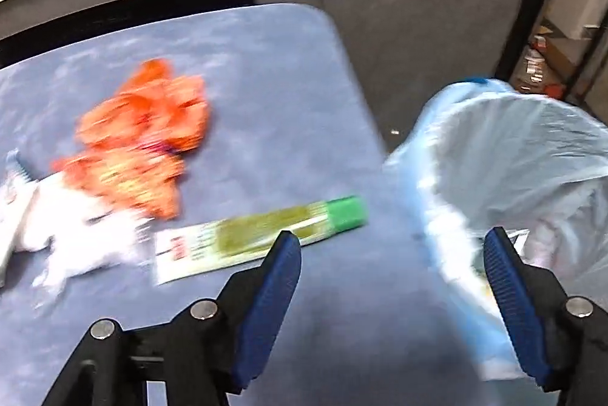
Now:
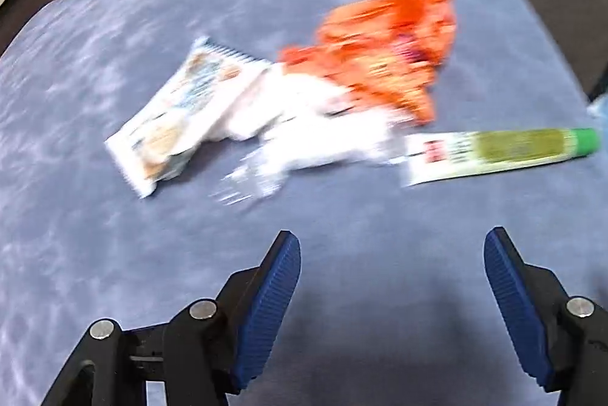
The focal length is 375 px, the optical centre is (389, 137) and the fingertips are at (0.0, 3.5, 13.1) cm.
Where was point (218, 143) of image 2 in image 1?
[24, 254]
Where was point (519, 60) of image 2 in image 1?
[299, 116]
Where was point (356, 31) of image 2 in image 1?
[105, 134]
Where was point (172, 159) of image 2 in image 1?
out of view
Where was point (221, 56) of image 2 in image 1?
[14, 174]
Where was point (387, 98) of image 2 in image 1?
[126, 203]
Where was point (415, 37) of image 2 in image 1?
[159, 127]
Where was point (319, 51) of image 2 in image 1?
[69, 165]
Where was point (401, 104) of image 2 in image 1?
[140, 207]
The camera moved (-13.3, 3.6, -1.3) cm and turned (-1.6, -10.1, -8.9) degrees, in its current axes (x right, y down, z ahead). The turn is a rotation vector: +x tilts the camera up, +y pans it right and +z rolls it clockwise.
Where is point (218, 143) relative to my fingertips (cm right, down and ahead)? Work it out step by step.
In image 1: (24, 254)
Lens distortion: too large to triangulate
Depth: about 23.1 cm
Right of the camera: about -11.4 cm
Down from the camera: about 0.4 cm
From the fingertips = (right, down, depth) - fingertips = (-11.4, 0.4, 23.1) - (0.0, 3.5, 13.1) = (-11.4, -3.1, 10.0) cm
Between the fingers? no
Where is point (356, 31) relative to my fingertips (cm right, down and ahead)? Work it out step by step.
In image 1: (105, 134)
Lens distortion: too large to triangulate
Depth: about 24.6 cm
Right of the camera: about -2.2 cm
Down from the camera: about -7.1 cm
From the fingertips = (right, down, depth) - fingertips = (-2.2, -7.1, 24.6) - (0.0, 3.5, 13.1) = (-2.2, -10.6, 11.5) cm
Between the fingers? no
